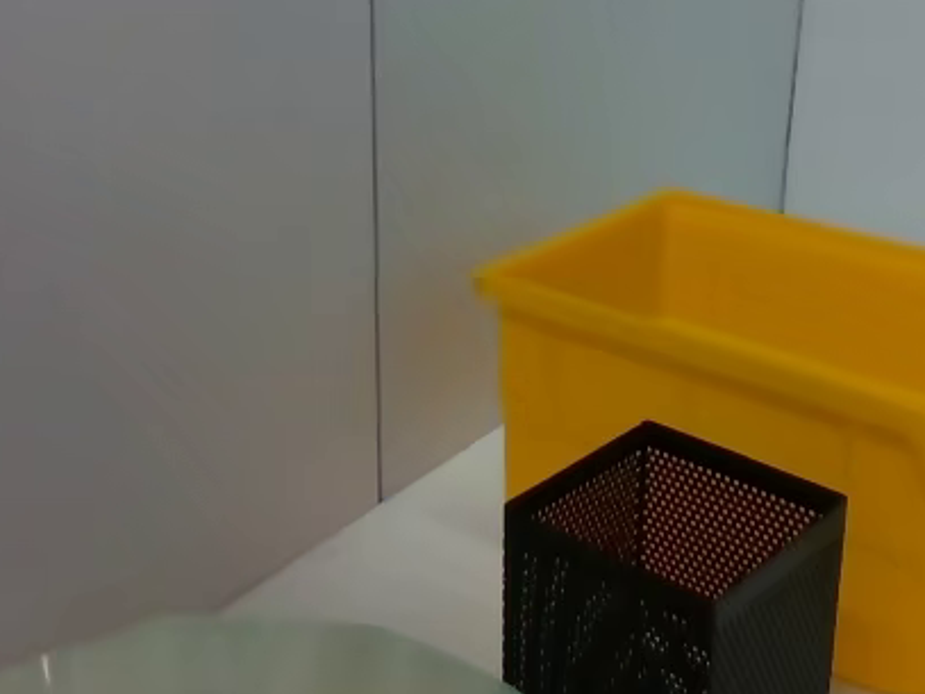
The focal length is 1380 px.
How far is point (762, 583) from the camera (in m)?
0.37
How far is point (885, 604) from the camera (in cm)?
47.1
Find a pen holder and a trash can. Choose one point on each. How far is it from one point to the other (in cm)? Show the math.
Pen holder: pixel (678, 629), depth ≈ 36.0 cm
Trash can: pixel (803, 381), depth ≈ 45.8 cm
Offset across the image ≈ 7.6 cm
Depth offset = 45.8 − 36.0 = 9.8 cm
Straight-line distance = √(offset across the image² + depth offset²) = √(7.6² + 9.8²) = 12.4 cm
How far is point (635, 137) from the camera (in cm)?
72.6
